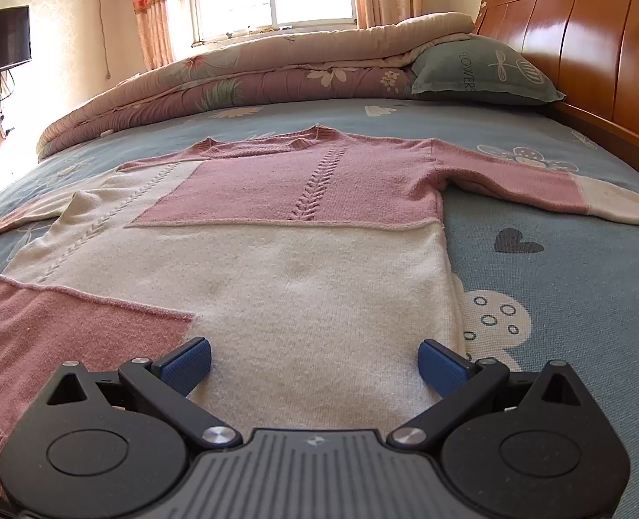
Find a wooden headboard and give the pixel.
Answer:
[587,47]

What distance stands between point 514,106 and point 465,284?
0.836m

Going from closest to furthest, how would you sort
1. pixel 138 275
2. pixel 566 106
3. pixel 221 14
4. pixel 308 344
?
pixel 308 344 → pixel 138 275 → pixel 566 106 → pixel 221 14

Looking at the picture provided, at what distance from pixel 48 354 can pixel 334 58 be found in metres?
0.981

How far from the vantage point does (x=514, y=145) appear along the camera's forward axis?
0.435 meters

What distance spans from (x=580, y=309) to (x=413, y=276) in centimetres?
11.3

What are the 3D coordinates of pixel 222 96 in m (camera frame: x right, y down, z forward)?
(-0.301, -0.513, 0.893)

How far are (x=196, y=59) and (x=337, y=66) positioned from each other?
1.516 feet

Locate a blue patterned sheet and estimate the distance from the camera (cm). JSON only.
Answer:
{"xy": [564, 273], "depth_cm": 17.6}

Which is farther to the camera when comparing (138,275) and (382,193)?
(382,193)

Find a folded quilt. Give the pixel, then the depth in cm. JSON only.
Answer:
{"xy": [262, 73], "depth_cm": 87.0}

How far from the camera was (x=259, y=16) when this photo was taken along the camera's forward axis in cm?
203.2

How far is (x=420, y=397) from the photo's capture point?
12.2cm

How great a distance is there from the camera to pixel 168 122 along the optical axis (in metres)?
0.869

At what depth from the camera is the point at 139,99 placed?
943 mm

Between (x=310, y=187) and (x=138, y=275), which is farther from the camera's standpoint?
(x=310, y=187)

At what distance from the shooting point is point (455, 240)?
217mm

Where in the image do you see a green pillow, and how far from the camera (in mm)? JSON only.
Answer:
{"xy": [478, 73], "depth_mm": 652}

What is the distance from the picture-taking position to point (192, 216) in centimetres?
27.1

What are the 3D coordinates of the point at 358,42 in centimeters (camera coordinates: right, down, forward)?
(11.5, -63.6, 78.9)

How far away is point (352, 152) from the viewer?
1.245ft
